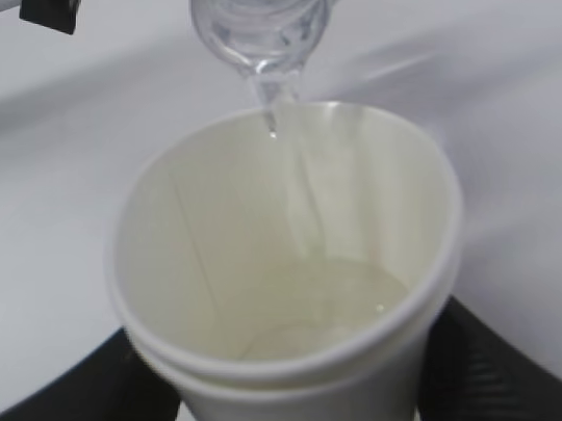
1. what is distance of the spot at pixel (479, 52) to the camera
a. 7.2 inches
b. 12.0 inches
b.
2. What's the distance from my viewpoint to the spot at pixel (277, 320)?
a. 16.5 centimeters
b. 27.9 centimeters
a.
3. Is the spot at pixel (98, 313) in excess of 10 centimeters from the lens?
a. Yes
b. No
a.
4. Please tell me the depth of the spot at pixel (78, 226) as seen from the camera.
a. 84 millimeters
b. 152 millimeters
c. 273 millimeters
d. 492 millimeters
c.
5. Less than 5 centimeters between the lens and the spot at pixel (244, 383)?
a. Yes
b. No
b.
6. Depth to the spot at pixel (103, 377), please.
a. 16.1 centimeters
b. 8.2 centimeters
b.
